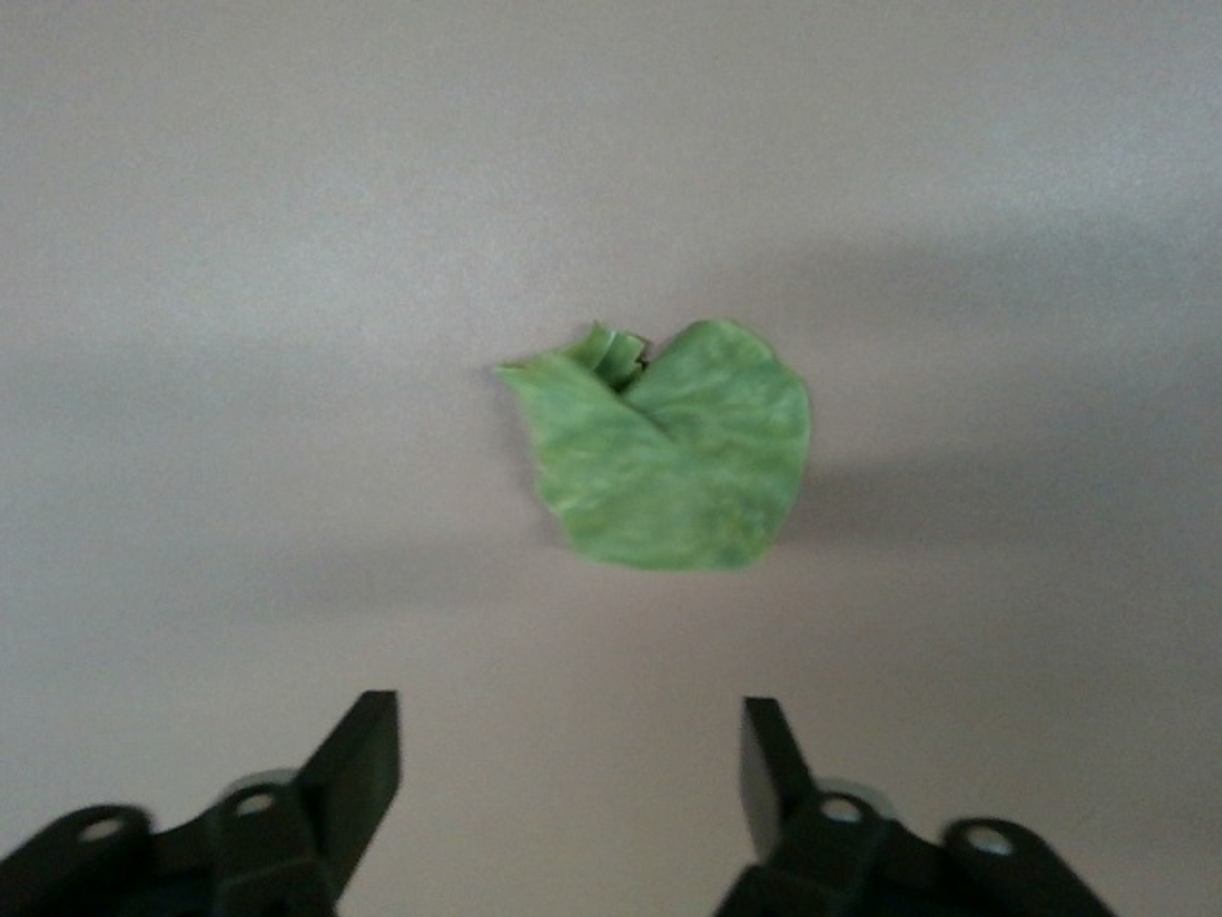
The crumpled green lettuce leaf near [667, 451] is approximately 11.5cm in width.
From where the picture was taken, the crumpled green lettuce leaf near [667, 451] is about 29.2cm away.
